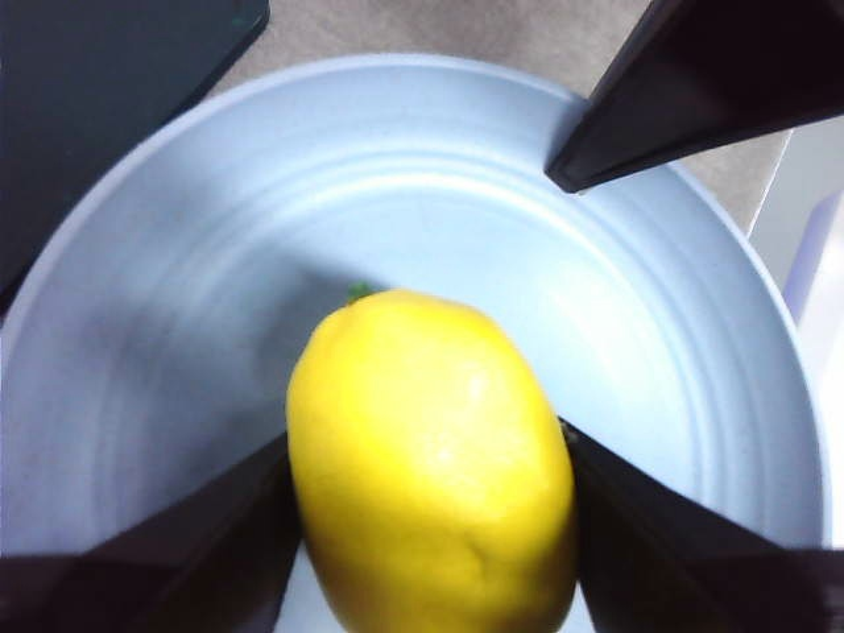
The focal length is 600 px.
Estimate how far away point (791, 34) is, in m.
0.110
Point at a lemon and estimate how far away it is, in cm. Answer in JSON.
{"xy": [429, 462], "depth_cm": 9.1}
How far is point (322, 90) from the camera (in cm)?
17.3
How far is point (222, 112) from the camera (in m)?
0.161
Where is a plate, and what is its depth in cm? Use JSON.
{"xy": [528, 238], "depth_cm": 21.1}
